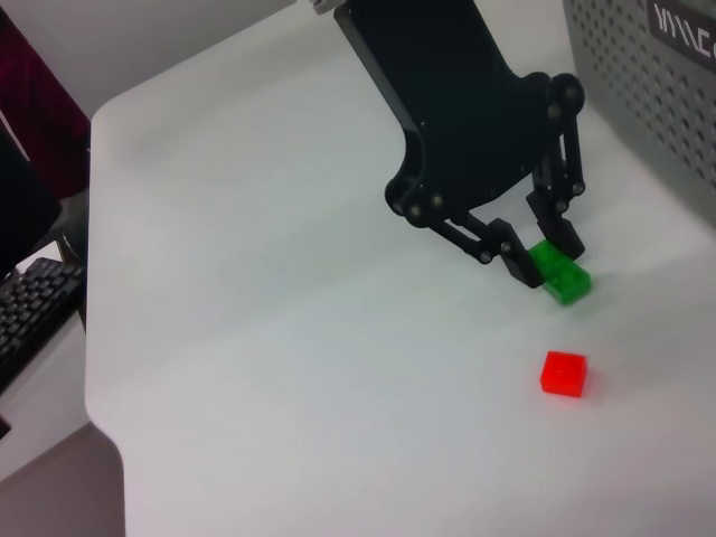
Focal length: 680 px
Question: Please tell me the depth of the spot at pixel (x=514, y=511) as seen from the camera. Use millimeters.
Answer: 263 mm

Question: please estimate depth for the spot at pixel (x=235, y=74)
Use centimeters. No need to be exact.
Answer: 60 cm

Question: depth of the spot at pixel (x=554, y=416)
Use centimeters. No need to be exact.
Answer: 28 cm

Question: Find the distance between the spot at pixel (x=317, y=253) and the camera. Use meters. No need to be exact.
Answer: 0.40 m

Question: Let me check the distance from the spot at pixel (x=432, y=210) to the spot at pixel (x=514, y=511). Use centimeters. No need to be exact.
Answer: 12 cm

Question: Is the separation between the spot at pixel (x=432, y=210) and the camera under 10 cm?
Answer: no

